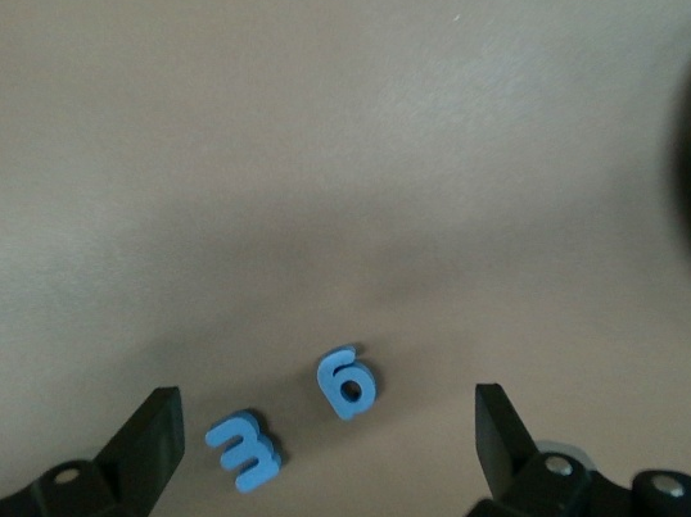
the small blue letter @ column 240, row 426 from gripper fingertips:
10.1 cm
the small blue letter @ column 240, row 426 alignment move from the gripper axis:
left: 4.7 cm; down: 5.3 cm
